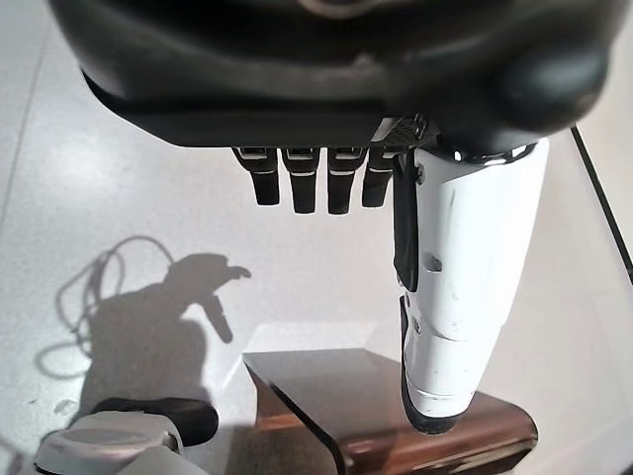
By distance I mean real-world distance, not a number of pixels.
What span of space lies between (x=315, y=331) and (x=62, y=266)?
0.439 metres

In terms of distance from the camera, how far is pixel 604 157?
1.324 m

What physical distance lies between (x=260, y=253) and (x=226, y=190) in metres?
0.145

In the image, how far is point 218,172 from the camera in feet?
2.154

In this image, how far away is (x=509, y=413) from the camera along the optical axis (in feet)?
1.241

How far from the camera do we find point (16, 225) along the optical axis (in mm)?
487

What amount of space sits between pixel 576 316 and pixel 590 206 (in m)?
0.506

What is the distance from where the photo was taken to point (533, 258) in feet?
3.407

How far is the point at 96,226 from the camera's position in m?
0.534

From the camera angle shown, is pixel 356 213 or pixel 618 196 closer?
pixel 356 213

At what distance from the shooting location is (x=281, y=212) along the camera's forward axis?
0.694 meters

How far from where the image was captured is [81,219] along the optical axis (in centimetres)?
52.7

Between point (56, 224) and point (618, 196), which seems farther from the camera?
point (618, 196)

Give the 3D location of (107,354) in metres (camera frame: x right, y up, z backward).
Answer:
(-0.332, -0.184, -0.495)

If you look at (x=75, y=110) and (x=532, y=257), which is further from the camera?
(x=532, y=257)

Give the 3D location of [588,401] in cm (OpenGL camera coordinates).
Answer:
(80.3, -50.8, -97.8)

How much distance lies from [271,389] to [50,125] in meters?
0.563

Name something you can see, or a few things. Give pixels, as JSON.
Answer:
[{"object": "stool", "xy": [336, 396]}]
